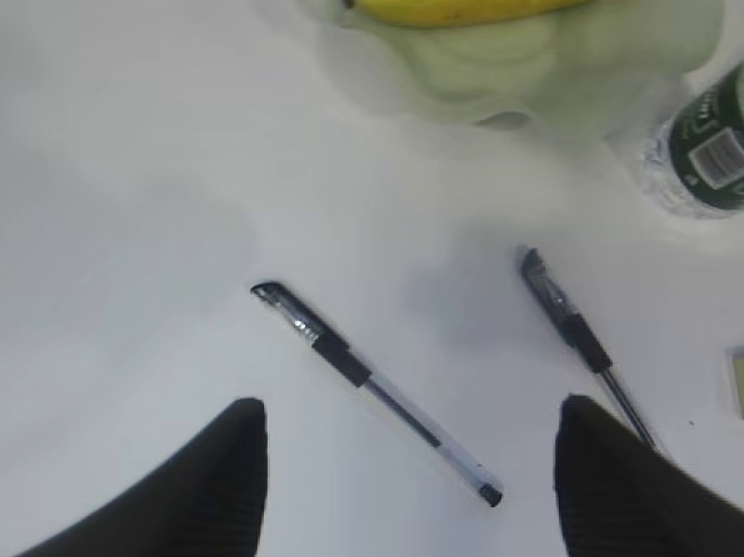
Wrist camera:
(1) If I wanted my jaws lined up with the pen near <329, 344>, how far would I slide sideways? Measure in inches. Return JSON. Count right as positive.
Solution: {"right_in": -1.4}
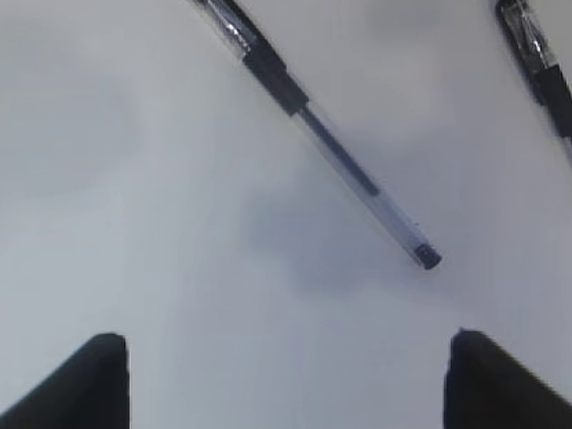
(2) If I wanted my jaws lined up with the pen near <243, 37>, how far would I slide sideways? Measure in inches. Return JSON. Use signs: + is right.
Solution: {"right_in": -0.6}
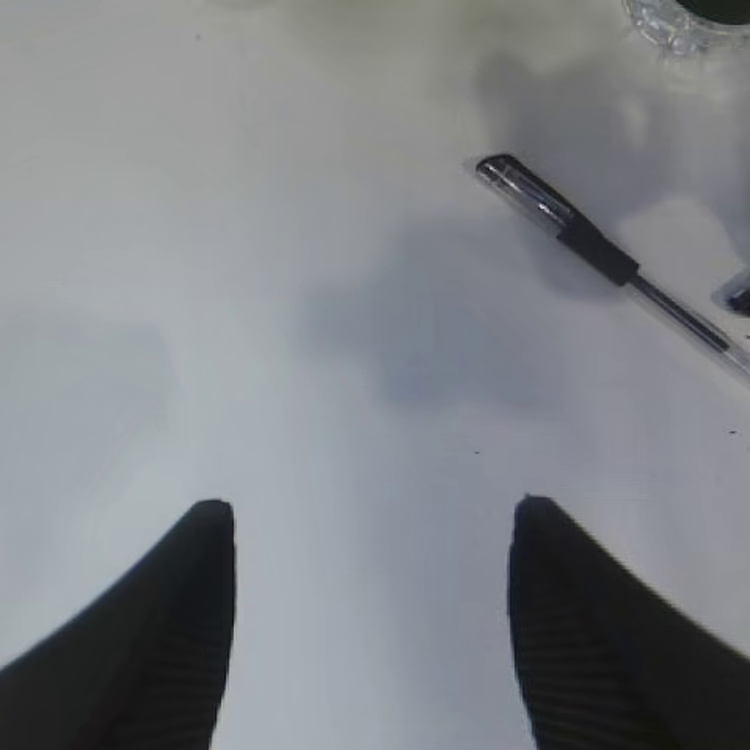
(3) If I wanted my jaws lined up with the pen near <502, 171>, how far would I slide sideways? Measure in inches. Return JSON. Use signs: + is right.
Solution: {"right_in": 1.9}
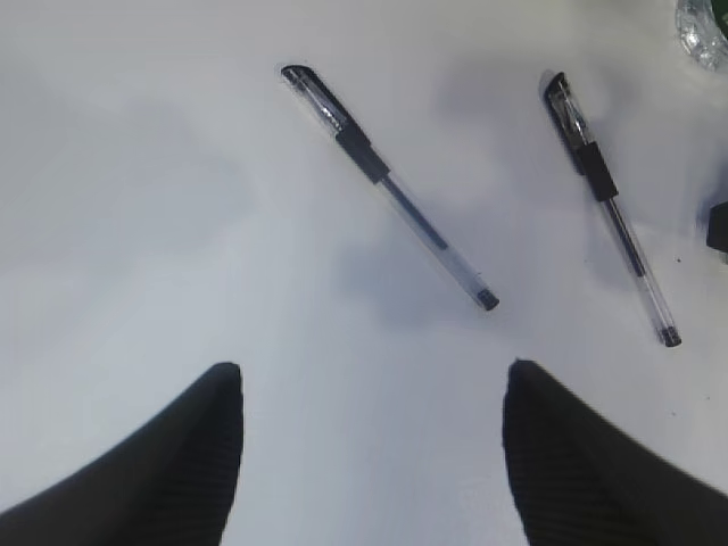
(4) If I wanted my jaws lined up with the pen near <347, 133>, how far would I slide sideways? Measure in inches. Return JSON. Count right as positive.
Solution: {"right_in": -0.5}
